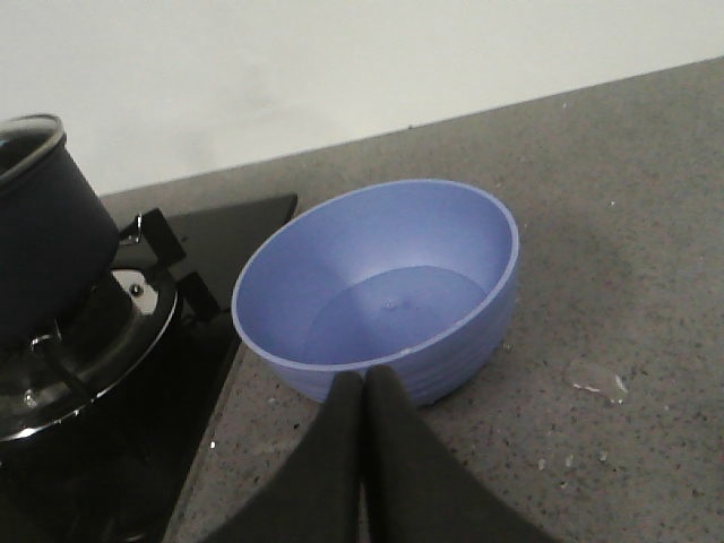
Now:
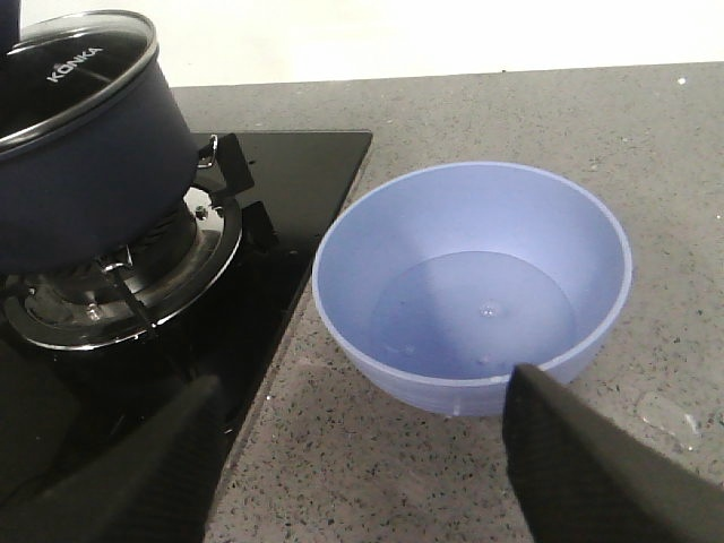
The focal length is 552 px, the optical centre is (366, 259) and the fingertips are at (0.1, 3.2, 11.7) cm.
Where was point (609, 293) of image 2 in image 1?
[503, 262]
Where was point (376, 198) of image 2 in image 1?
[290, 232]
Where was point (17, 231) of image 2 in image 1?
out of view
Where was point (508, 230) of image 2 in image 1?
[419, 241]
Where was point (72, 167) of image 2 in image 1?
out of view
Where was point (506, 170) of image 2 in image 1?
[404, 186]
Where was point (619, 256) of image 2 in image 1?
[506, 229]
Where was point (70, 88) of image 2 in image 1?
out of view
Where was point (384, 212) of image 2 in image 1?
[300, 244]
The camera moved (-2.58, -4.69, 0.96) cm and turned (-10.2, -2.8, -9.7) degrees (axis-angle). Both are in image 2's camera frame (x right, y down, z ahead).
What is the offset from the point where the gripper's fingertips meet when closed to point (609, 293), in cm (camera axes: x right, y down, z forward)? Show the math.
Match in image 1: (503, 262)
Lens distortion: small
With the camera's turn undone = (503, 262) rotated by (10.2, 2.8, 9.7) degrees = (540, 189)
Shift in y = 189 - 293 = -104 px
Pixels from centre = 189 - 259 = -70 px
Depth = (focal length × move down - pixels from centre × move ahead) / shift = (552 × (-4.69) - (-70) × 0.96) / (-104) = (-2588.88 - (-67.2)) / (-104) = -2521.68 / (-104) = 24.2 cm
Right of the camera ≈ 10.5 cm
Down from the camera ≈ 1.5 cm
From the fingertips = (right, down, depth) - fingertips = (10.5, 1.5, 24.2) - (0.1, 3.2, 11.7) = (10.4, -1.7, 12.5) cm
Is that point where the fingertips would close? no
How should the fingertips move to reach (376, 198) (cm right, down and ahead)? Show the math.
Match in image 1: (290, 232)
Lens distortion: small
With the camera's turn undone = (290, 232) rotated by (10.2, 2.8, 9.7) degrees = (330, 122)
Shift in y = 122 - 198 = -76 px
Pixels from centre = 122 - 259 = -137 px
Depth = (focal length × move down - pixels from centre × move ahead) / shift = (552 × (-4.69) - (-137) × 0.96) / (-76) = (-2588.88 - (-131.52)) / (-76) = -2457.36 / (-76) = 32.3 cm
Right of the camera = (x - centre x) × depth / focal length = (376 - 366) × 32.3 / 552 = 0.6 cm
Down from the camera = (y - centre y) × depth / focal length = (198 - 259) × 32.3 / 552 = -3.6 cm
From the fingertips = (right, down, depth) - fingertips = (0.6, -3.6, 32.3) - (0.1, 3.2, 11.7) = (0.5, -6.8, 20.6) cm
Is that point where the fingertips would close? no
